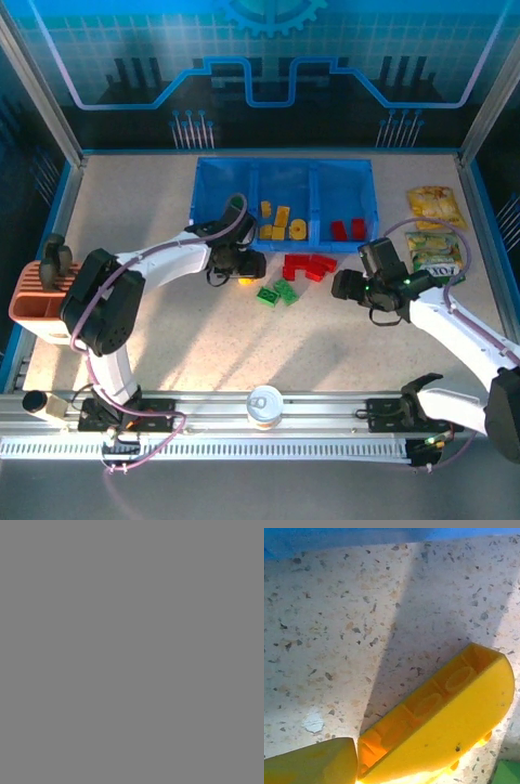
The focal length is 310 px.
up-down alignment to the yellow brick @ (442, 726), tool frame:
Up by 0.004 meters
